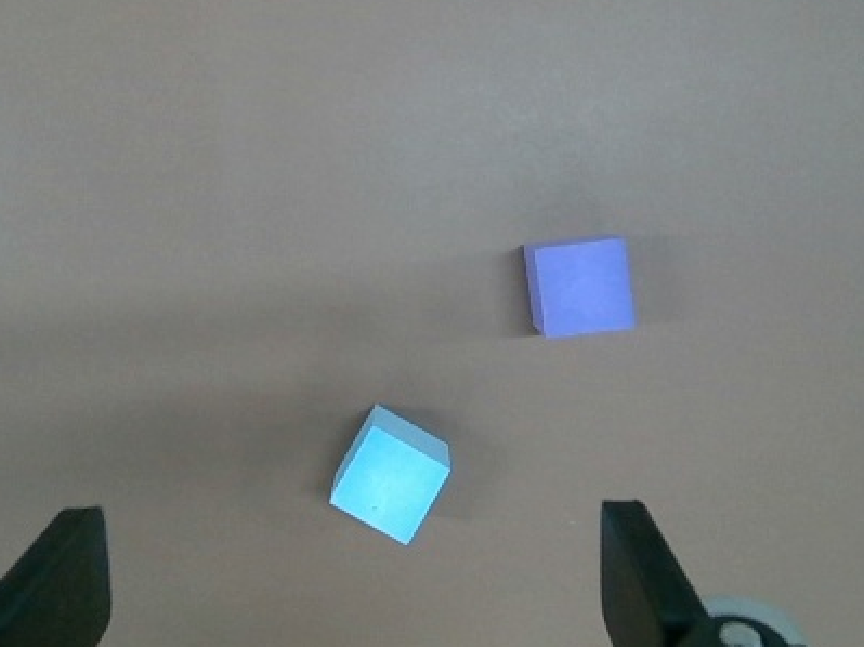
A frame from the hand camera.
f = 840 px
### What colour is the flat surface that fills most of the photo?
Brownish grey

### How wide should I open the fingers to get around the purple cube located at (x=579, y=286)?
6.6 cm or so.

### open gripper how much for the loose light blue cube located at (x=388, y=477)?
That'd be about 6.7 cm.

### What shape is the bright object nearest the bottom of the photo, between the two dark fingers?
A cube

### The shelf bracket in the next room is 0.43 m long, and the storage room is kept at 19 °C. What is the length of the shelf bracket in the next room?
The shelf bracket is 0.43 m long.

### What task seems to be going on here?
The gripper seems to be getting ready to pick up or move one of the small blocks.

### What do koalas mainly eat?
Eucalyptus leaves

